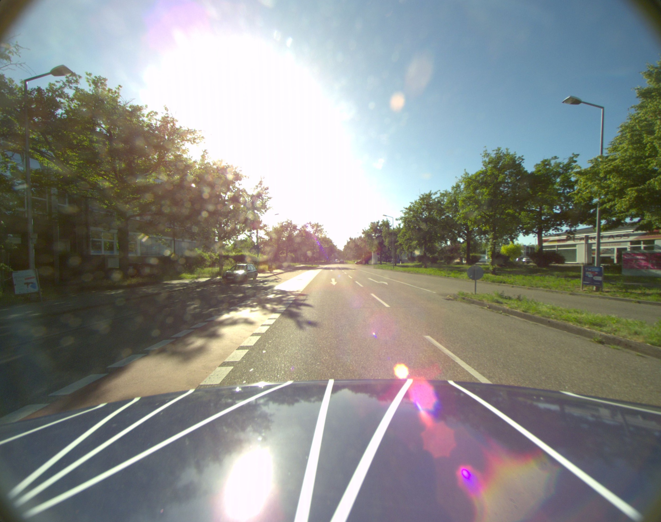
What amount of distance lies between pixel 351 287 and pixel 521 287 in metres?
9.81

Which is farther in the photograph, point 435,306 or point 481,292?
point 481,292

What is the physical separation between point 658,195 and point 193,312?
53.0ft

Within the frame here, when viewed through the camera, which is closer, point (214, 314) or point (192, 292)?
point (214, 314)

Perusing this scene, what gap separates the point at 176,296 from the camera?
11.7m

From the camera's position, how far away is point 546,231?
2247cm

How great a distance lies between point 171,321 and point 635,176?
17015mm

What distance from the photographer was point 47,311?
7846 millimetres

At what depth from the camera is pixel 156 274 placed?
1993 cm

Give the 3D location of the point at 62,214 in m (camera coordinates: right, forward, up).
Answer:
(-16.97, 14.60, 3.11)

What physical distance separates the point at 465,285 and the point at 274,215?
27947 millimetres

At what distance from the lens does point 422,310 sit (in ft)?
25.4

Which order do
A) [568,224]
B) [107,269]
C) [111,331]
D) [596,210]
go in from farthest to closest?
[568,224] → [107,269] → [596,210] → [111,331]

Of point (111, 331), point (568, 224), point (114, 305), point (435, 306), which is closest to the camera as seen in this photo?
point (111, 331)

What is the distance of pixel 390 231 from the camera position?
43.8 metres

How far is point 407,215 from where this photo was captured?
31.8m

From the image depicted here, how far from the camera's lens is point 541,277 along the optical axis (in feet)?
54.8

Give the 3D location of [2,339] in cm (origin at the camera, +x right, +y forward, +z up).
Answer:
(-773, 545, -178)

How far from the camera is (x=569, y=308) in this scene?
26.9ft

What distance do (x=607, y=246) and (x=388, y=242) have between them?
85.5 ft

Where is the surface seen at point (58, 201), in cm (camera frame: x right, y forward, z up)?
(-1997, 1694, 450)

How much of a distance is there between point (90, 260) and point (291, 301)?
17773mm

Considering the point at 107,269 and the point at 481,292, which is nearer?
the point at 481,292
